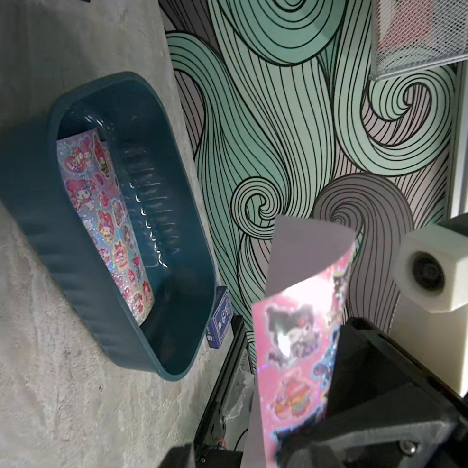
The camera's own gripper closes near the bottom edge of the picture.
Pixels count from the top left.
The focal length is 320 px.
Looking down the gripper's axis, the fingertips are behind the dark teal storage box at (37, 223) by 0.15 metres.
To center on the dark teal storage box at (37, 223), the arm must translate left.
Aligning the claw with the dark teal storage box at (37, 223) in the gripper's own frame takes 0.14 metres to the left and 0.02 metres up.
